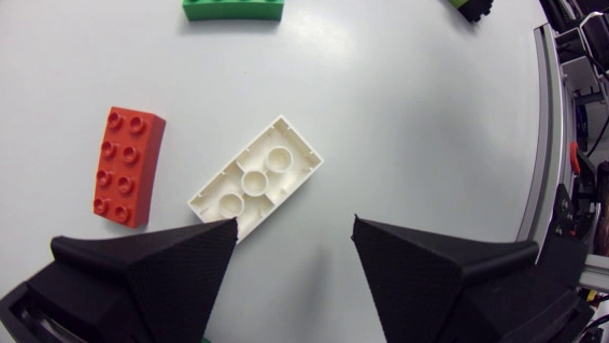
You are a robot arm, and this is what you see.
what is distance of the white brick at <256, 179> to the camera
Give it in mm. 129 millimetres
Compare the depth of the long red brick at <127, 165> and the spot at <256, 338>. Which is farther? the spot at <256, 338>
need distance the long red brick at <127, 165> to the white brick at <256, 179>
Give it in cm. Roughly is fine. 7 centimetres
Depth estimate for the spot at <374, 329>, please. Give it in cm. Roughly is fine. 15 centimetres
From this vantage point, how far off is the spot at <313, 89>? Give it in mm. 141 millimetres
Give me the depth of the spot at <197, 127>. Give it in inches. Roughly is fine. 5 inches
